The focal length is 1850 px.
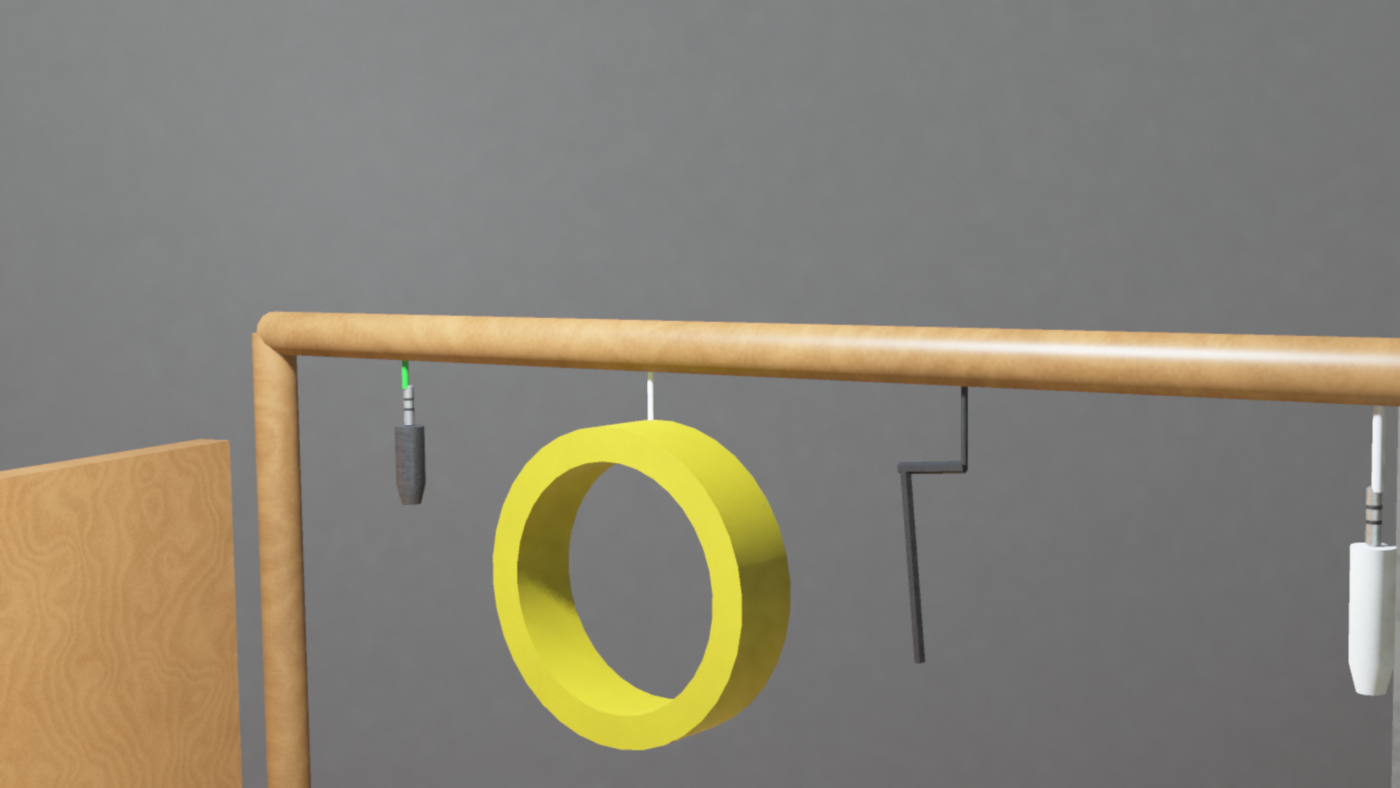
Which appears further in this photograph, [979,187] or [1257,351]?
[979,187]

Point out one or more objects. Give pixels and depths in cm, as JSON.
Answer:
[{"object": "hex key", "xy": [911, 539], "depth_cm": 50.8}]

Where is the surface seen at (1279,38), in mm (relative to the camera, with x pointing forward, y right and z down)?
(3724, 1165, -715)

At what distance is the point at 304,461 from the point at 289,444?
2.878m

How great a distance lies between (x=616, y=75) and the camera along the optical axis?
3520mm

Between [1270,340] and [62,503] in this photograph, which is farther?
[62,503]

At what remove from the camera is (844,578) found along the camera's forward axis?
144.63 inches

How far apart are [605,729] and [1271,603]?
3500 millimetres

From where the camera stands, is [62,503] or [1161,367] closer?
[1161,367]

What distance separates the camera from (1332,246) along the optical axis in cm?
377.9

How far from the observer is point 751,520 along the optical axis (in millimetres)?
531

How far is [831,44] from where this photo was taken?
11.748 feet

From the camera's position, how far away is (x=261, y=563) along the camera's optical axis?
67.8cm

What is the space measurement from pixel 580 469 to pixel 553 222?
2.993 m

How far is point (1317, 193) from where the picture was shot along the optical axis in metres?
3.764

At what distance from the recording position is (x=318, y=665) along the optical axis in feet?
11.560

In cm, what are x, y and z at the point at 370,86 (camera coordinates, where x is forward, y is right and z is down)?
(345.0, -61.4, -57.3)

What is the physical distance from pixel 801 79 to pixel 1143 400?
95.0 centimetres
